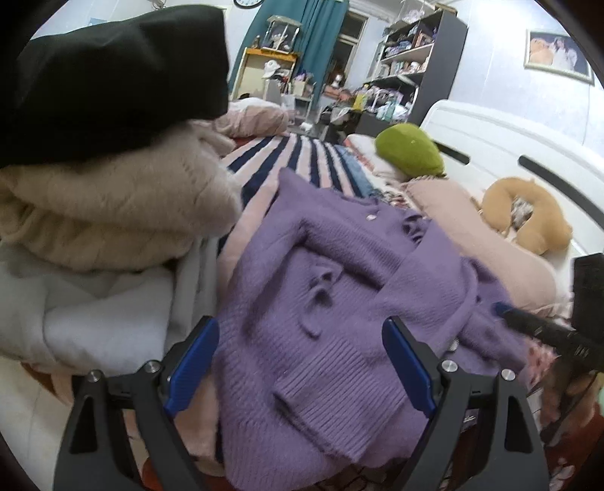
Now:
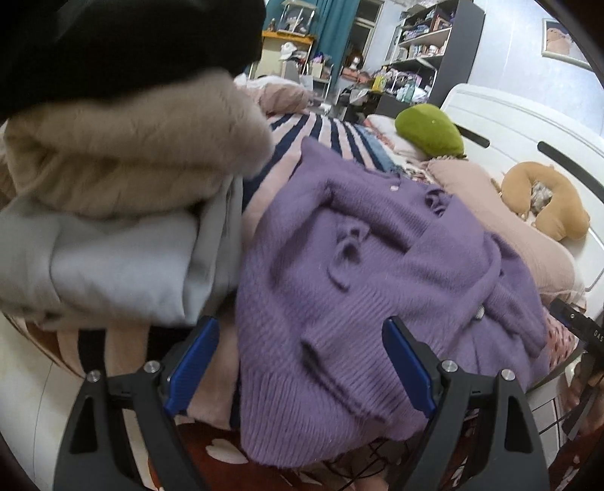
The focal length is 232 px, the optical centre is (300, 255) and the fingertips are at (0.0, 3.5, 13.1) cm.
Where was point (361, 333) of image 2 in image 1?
[329, 381]
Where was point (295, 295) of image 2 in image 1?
[268, 346]
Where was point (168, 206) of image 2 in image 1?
[144, 265]
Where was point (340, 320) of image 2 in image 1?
[309, 371]
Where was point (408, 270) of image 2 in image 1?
[379, 311]
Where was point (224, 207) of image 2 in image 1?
[198, 261]
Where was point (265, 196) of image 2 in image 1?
[241, 236]
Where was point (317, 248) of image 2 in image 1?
[290, 294]
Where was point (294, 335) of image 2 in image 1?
[267, 385]
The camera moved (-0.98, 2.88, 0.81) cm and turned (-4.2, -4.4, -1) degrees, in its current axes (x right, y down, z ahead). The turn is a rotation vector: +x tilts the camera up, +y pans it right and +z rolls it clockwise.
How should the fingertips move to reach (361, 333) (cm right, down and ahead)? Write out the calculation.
Same point in image 1: (329, 381)
Lens distortion: too large to triangulate
Depth ≈ 15.7 cm
Right of the camera ≈ 4.4 cm
Down from the camera ≈ 5.6 cm
Offset = (right, down, depth) - fingertips = (4.4, 5.6, 15.7) - (0.0, 3.5, 13.1) = (4.4, 2.1, 2.6) cm
If I closed now, would that point be between the fingertips? no
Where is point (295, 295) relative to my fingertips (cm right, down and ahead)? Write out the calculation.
Same point in image 1: (268, 346)
Lens distortion: too large to triangulate
Depth ≈ 16.7 cm
Right of the camera = (x - centre x) * depth / focal length = (295 - 300) * 16.7 / 232 = -0.4 cm
Down from the camera = (y - centre y) * depth / focal length = (295 - 255) * 16.7 / 232 = 2.9 cm
Offset = (right, down, depth) - fingertips = (-0.4, 2.9, 16.7) - (0.0, 3.5, 13.1) = (-0.4, -0.6, 3.6) cm
If I closed now, would that point be between the fingertips? no
